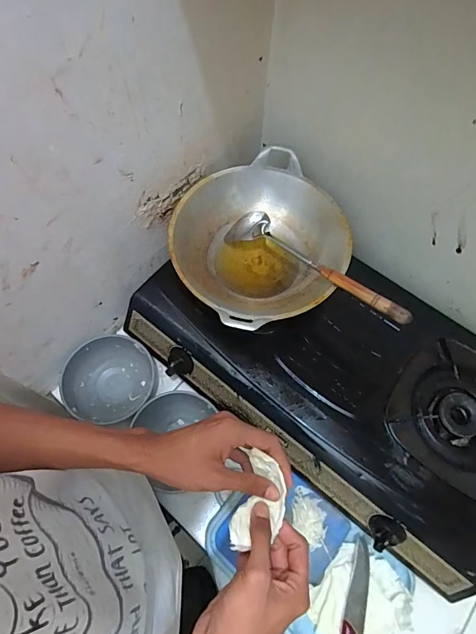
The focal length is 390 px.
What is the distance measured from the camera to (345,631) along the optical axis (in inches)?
22.15

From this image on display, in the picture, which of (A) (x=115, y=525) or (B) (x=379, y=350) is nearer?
(A) (x=115, y=525)

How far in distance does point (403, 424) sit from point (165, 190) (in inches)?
21.08

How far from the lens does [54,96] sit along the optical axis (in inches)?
15.47

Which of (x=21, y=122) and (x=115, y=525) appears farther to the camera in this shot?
(x=115, y=525)

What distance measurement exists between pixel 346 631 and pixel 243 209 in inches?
27.27

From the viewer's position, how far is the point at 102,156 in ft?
1.607

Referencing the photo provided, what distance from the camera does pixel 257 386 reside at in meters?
0.633

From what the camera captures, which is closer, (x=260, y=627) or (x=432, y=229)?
(x=260, y=627)

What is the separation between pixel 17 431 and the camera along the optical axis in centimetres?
37.3

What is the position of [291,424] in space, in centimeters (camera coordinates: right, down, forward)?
(8.6, 17.3, 61.7)

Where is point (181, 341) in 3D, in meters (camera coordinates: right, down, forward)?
(-0.099, 0.042, 0.673)

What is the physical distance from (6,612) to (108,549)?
157 mm

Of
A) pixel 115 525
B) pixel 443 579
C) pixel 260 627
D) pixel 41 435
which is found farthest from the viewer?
pixel 443 579

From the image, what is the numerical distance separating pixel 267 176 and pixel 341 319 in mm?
290

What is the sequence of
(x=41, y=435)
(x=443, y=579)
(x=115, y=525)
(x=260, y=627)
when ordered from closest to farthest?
(x=260, y=627)
(x=41, y=435)
(x=115, y=525)
(x=443, y=579)

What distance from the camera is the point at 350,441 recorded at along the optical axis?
0.601 m

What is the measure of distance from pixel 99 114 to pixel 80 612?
48.9 centimetres

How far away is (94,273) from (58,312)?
82mm

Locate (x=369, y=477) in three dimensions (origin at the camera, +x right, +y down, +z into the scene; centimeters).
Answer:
(20.0, 24.3, 58.5)

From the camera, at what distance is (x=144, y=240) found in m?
0.675

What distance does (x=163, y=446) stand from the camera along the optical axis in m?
0.386

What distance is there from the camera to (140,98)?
47.8cm
